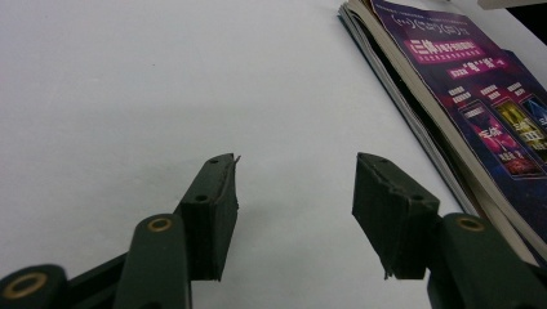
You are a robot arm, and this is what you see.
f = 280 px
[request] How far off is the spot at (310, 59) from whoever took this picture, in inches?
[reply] 8 in.
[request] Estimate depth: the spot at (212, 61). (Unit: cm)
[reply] 18 cm.
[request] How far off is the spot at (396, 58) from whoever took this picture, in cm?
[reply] 21 cm.
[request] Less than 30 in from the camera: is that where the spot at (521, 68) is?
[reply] Yes.
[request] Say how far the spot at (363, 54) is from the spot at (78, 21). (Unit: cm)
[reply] 21 cm.
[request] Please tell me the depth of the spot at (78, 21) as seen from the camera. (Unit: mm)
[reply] 159 mm.
